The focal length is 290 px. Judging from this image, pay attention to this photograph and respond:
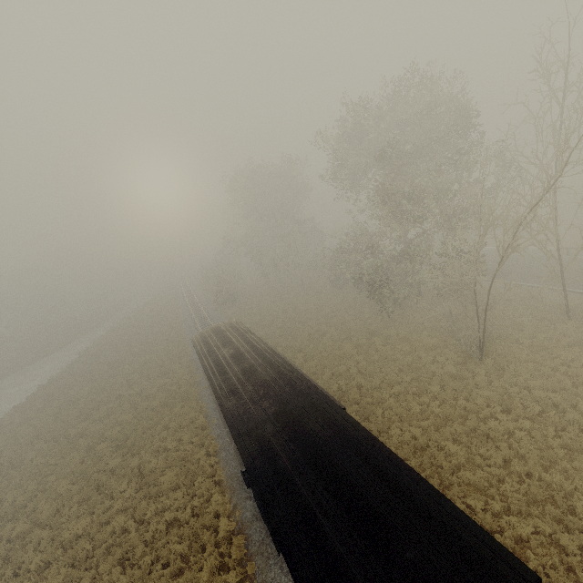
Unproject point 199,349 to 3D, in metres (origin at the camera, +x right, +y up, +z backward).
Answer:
(-5.58, -3.49, -17.58)

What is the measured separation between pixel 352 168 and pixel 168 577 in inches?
1114

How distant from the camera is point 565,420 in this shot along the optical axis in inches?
509

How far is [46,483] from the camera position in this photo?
59.3ft

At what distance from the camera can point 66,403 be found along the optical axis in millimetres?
27969

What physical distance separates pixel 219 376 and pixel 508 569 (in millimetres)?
11244

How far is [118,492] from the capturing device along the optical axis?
15.6 m

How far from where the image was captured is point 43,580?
12.7 m

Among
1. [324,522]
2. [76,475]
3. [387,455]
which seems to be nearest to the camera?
[324,522]

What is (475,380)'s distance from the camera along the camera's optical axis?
16203 millimetres

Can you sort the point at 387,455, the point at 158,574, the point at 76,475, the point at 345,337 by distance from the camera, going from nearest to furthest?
the point at 387,455
the point at 158,574
the point at 76,475
the point at 345,337

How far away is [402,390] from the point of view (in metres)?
17.0

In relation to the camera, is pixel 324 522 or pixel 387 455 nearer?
pixel 324 522

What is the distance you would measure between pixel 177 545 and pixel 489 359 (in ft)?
60.1

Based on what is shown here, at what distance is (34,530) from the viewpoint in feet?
48.5

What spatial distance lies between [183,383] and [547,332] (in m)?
26.9

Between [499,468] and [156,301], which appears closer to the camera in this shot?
[499,468]

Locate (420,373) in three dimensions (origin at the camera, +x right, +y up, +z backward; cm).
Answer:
(801, -512, -1811)

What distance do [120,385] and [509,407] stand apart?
31095 millimetres

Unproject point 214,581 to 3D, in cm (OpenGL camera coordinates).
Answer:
(-279, -1052, -1057)

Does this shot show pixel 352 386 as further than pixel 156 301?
No
